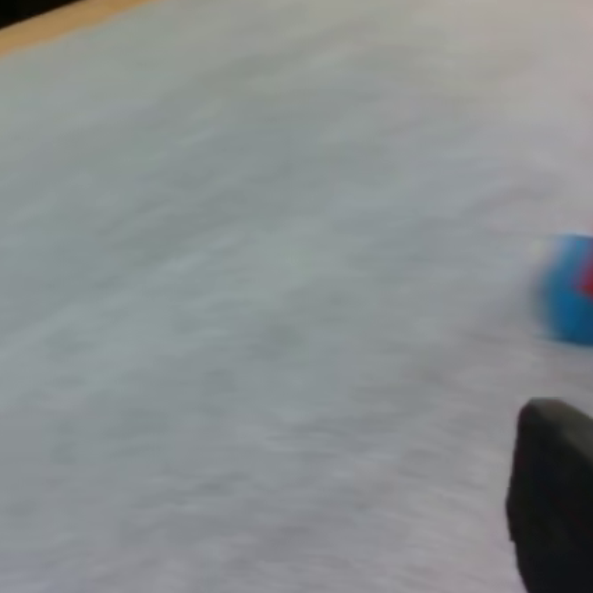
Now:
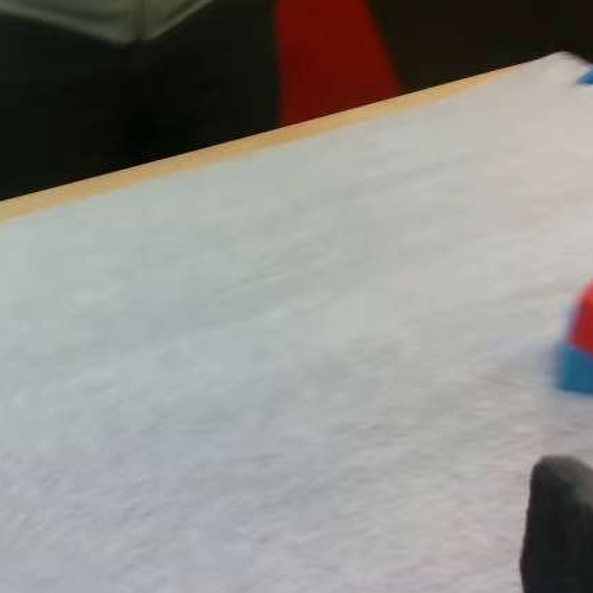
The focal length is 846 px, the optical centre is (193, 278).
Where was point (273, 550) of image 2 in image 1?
out of view
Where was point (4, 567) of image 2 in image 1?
out of view
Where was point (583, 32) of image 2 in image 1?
out of view
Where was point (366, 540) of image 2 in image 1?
out of view
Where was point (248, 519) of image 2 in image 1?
out of view
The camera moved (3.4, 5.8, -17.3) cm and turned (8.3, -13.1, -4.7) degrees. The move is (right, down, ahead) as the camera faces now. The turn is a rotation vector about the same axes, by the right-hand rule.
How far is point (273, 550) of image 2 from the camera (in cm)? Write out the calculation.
Match in image 1: out of view, so can't triangulate
Estimated depth ≈ 36.7 cm
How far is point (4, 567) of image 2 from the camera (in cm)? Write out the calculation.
Match in image 1: out of view, so can't triangulate
Estimated depth ≈ 38.0 cm
